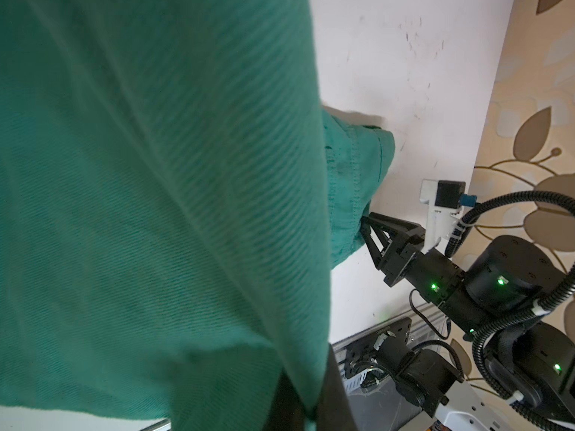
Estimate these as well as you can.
Is the point at [461, 311] more than 10 cm from where the picture was taken? -> yes
Give the depth of the point at [426, 26] relative to the camera. Measure in centimetres. -> about 37.1 cm
What's the distance to the point at [401, 50] from the camera position? Measure in centimetres. -> about 35.7 cm
